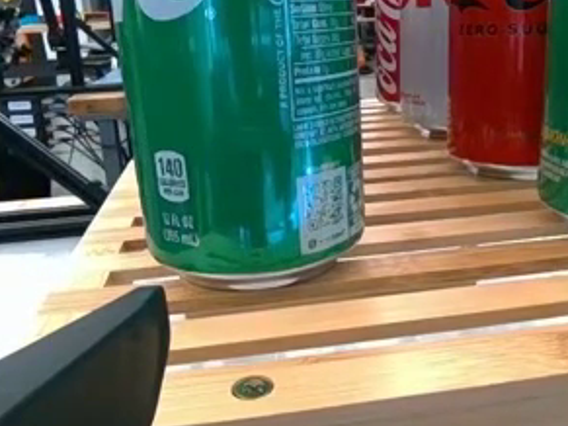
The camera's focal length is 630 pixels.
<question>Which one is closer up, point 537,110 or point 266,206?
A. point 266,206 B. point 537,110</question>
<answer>A.</answer>
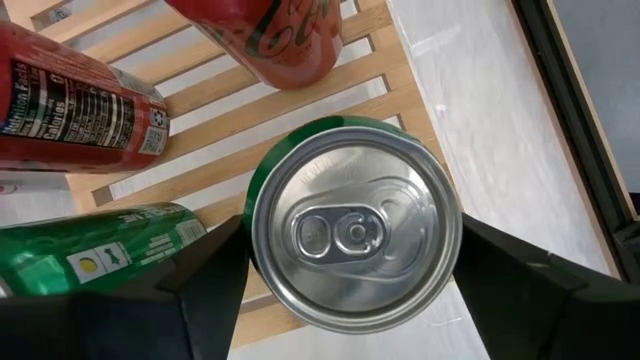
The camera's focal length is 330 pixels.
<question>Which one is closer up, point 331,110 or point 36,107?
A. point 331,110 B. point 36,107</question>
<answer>B.</answer>
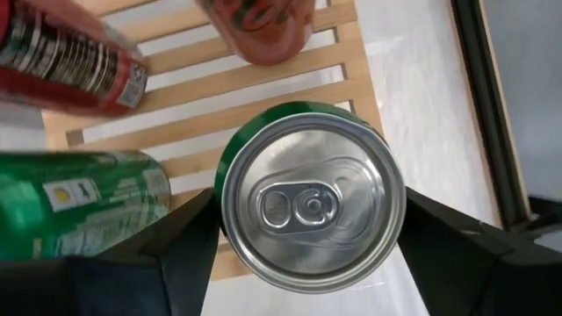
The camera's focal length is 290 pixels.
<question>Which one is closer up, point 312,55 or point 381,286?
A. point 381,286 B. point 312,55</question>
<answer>B.</answer>
